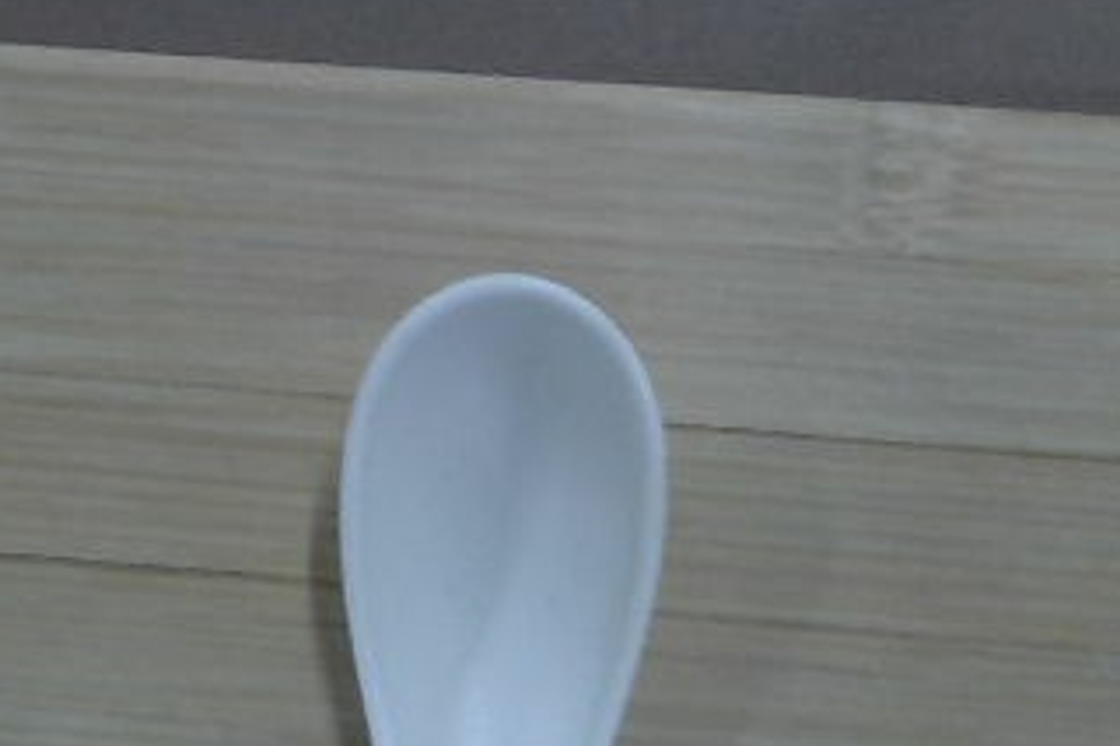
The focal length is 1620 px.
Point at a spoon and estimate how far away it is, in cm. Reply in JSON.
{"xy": [505, 443], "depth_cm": 18.6}
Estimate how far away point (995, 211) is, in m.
0.201
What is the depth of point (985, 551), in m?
0.198
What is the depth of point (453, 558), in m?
0.184
